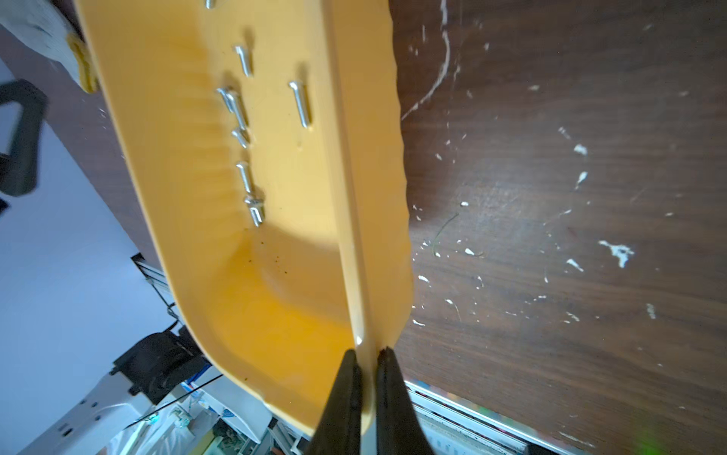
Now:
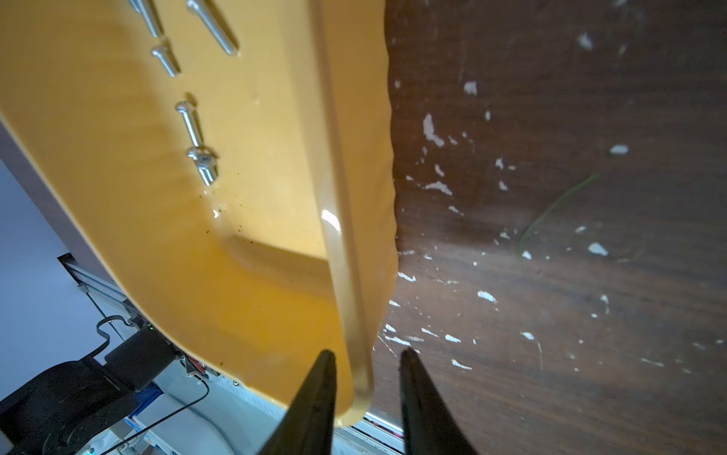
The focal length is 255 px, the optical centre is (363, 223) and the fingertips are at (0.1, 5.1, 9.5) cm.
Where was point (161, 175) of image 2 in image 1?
[219, 211]
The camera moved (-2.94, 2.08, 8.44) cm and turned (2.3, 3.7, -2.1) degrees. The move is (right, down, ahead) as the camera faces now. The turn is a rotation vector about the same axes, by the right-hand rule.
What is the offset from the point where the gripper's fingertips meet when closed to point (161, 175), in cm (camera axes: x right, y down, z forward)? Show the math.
Match in image 1: (219, 211)
Lens distortion: small
With the camera's turn undone = (219, 211) rotated by (-2.3, -3.7, 2.1) degrees = (197, 215)
Disparity in y = 215 - 175 = 40 px
Pixels from centre = 215 - 223 = -8 px
Depth = (focal length · move down - pixels from centre · move ahead) / disparity = (255 · 2.08 - (-8) · 8.44) / 40 = (530.4 - (-67.52)) / 40 = 597.92 / 40 = 14.9 cm
Right of the camera ≈ -11.8 cm
Down from the camera ≈ -2.6 cm
From the fingertips = (right, down, depth) - fingertips = (-11.8, -2.6, 14.9) - (0.1, 5.1, 9.5) = (-11.9, -7.7, 5.4) cm
Between the fingers? no
